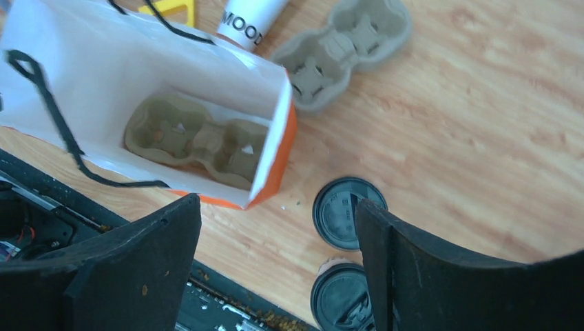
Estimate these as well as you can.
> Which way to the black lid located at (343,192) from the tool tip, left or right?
right
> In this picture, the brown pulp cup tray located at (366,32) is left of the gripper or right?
right
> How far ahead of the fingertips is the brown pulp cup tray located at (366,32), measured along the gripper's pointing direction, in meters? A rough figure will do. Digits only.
0.36
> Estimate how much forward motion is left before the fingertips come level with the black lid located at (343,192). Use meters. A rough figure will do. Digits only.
0.12
